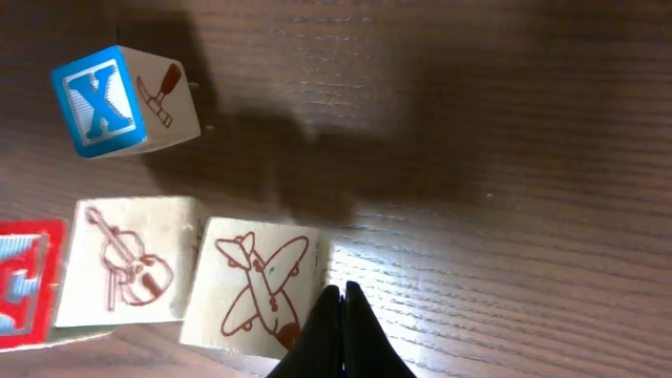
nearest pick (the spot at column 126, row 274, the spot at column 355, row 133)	spot at column 126, row 274
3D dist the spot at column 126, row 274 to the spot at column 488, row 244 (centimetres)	11.0
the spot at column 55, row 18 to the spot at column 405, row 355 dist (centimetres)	19.6
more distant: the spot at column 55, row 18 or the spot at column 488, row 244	spot at column 55, row 18
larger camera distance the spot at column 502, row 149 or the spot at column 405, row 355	spot at column 405, row 355
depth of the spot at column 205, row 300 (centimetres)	8.2
